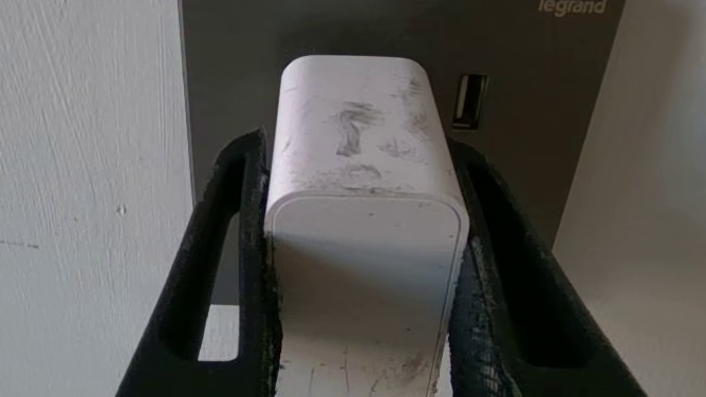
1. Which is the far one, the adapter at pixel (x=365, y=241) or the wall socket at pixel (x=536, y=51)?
The wall socket
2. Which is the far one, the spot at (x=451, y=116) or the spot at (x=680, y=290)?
The spot at (x=680, y=290)
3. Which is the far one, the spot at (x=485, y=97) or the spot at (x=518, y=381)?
The spot at (x=485, y=97)
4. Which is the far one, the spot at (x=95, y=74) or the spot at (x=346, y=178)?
The spot at (x=95, y=74)
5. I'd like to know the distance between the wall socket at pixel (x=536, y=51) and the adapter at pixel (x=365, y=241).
Roughly 6.5 cm
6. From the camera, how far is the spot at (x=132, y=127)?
Roughly 15.9 cm
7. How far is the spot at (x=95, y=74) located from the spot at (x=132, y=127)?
Roughly 1.5 cm
